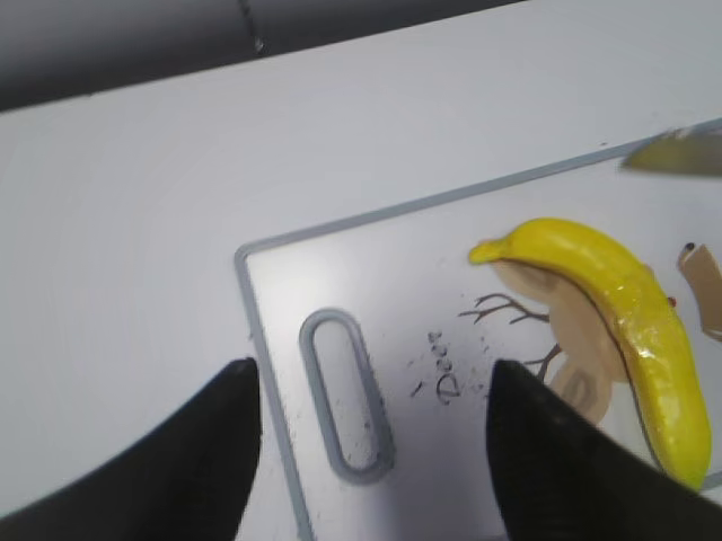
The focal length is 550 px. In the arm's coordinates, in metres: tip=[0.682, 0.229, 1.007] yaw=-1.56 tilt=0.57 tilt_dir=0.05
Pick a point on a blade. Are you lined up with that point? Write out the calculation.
Blade: at (675, 152)
Where the gripper would land: (377, 384)
Error right in the picture ≈ 0.196 m
Error up in the picture ≈ 0.152 m
Picture right, in the arm's axes = (cos(yaw), sin(yaw)) = (cos(-1.56), sin(-1.56)) = (0.011, -1.000)
Picture up, in the arm's axes = (-sin(yaw), cos(yaw)) = (1.000, 0.011)
Move = error right × picture right + error up × picture up = 0.196 × (0.011, -1.000) + 0.152 × (1.000, 0.011) = (0.154, -0.194) m
Target = tip + move = (0.682, 0.229) + (0.154, -0.194) = (0.836, 0.035) m
Distance to move = √(0.154² + (-0.194)²) = 0.248 m
Lined up (within 0.02 m)? 0.248 ≥ 0.02, so no
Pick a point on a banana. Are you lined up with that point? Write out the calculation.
Banana: at (640, 318)
Where the gripper would land: (377, 384)
Error right in the picture ≈ 0.151 m
Error up in the picture ≈ 0.040 m
Picture right, in the arm's axes = (cos(yaw), sin(yaw)) = (cos(-1.56), sin(-1.56)) = (0.011, -1.000)
Picture up, in the arm's axes = (-sin(yaw), cos(yaw)) = (1.000, 0.011)
Move = error right × picture right + error up × picture up = 0.151 × (0.011, -1.000) + 0.040 × (1.000, 0.011) = (0.042, -0.151) m
Target = tip + move = (0.682, 0.229) + (0.042, -0.151) = (0.724, 0.078) m
Distance to move = √(0.042² + (-0.151)²) = 0.157 m
Lined up (within 0.02 m)? 0.157 ≥ 0.02, so no
